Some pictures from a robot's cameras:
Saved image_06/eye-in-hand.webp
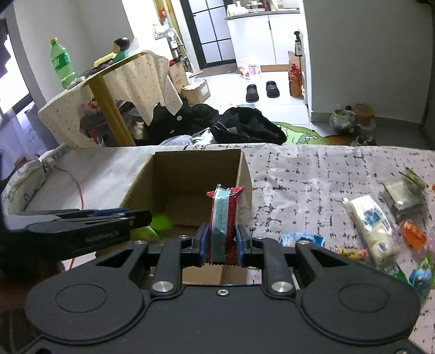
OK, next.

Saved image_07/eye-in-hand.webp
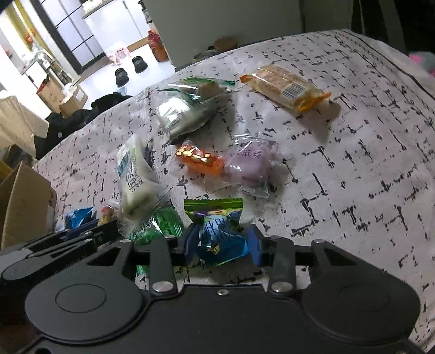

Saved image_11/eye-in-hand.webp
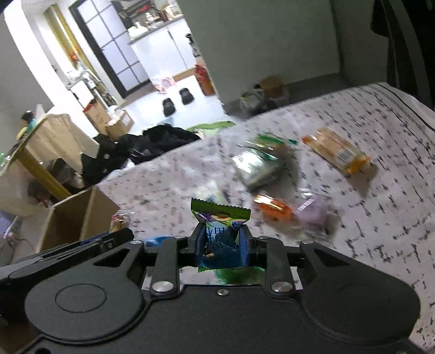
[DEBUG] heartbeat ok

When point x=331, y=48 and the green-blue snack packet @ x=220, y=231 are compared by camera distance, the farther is point x=331, y=48.
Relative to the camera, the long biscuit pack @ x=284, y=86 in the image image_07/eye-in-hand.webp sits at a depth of 7.8 inches.
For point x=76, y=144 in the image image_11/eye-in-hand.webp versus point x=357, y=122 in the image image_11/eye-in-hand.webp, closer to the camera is point x=357, y=122 in the image image_11/eye-in-hand.webp.
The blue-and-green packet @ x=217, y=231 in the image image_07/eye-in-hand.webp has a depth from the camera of 5.0 inches.
